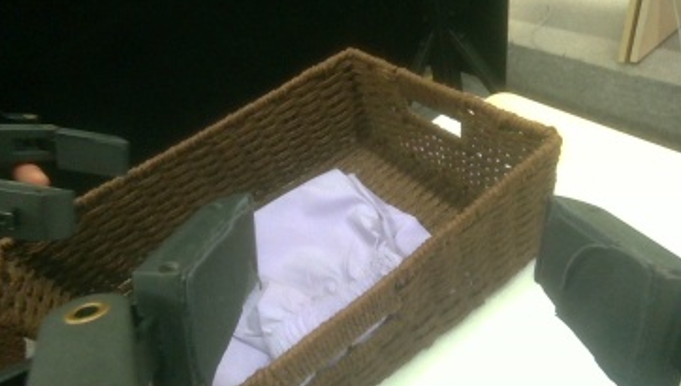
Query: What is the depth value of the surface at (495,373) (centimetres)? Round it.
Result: 29
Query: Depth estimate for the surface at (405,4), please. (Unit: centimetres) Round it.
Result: 128
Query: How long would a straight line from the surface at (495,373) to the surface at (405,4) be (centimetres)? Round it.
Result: 124
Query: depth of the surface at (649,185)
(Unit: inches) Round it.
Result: 15
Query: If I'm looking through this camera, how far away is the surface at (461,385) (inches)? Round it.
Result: 11
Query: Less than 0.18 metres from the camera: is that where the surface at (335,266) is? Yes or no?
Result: No.
